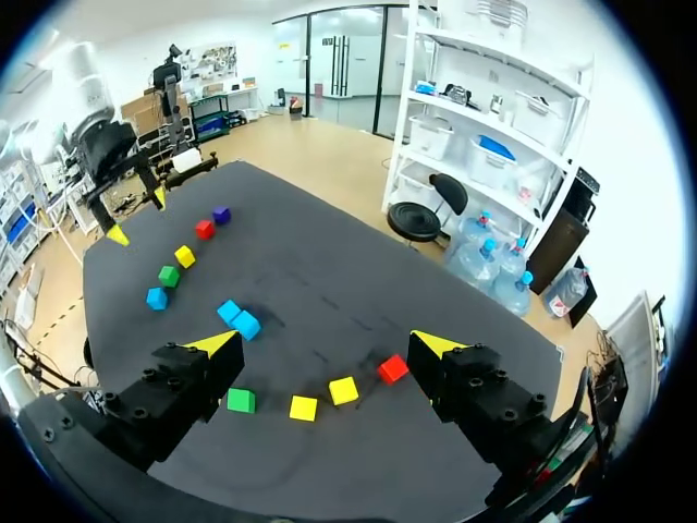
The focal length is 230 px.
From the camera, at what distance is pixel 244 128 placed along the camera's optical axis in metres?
3.329

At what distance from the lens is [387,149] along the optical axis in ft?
9.159

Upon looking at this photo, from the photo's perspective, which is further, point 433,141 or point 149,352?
point 433,141

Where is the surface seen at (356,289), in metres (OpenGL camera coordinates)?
(0.041, -0.063, -0.405)

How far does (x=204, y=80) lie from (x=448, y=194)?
3968 millimetres

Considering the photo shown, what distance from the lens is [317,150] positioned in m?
2.602

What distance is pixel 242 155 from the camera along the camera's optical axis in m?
2.518

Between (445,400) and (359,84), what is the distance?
380.4cm

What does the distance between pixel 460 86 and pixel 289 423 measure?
161.4cm

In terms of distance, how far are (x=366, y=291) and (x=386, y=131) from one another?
3414mm

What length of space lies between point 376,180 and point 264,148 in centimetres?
151.8

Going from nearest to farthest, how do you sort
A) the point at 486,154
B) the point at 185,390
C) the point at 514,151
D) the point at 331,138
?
the point at 185,390 → the point at 486,154 → the point at 514,151 → the point at 331,138

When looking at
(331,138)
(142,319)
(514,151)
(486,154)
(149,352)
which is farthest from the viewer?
(331,138)

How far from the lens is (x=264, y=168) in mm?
2267

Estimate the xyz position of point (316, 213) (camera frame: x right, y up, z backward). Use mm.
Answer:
(-41, 98, -550)

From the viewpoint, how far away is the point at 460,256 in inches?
40.59

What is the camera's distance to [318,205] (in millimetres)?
574

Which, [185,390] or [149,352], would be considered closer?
[185,390]

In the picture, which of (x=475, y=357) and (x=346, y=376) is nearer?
(x=475, y=357)

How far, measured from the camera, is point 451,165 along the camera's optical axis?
1.249 metres

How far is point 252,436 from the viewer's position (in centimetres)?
22.2

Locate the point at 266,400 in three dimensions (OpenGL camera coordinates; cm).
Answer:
(-9.3, -20.4, -26.3)

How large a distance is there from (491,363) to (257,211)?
0.561 metres
